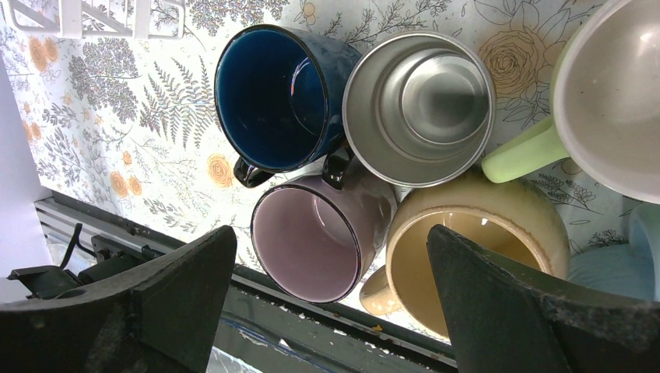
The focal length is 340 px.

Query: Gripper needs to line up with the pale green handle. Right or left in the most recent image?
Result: Right.
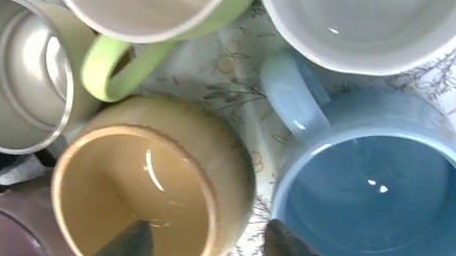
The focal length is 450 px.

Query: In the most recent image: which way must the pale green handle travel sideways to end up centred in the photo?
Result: Right.
